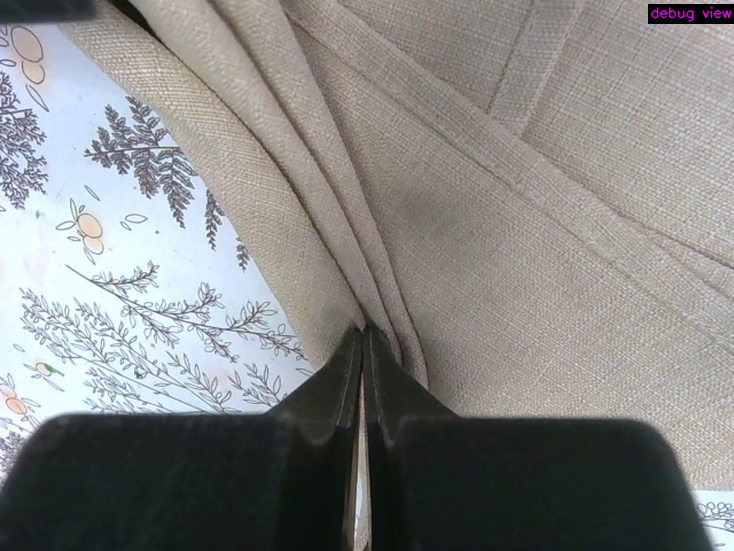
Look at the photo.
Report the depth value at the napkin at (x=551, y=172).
Roughly 4.5 inches.
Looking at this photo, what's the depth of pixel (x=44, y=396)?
It's 8.8 inches away.
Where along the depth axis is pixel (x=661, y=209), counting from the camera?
4.6 inches.
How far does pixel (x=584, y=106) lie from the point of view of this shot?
The depth is 4.4 inches.
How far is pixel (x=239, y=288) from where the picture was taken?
6.4 inches.
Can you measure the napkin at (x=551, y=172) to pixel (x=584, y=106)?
Estimated: 0.7 inches.
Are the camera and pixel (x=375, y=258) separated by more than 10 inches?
no
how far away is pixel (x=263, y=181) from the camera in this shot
I'd estimate 4.9 inches.
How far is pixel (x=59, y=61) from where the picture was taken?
That's 5.5 inches.
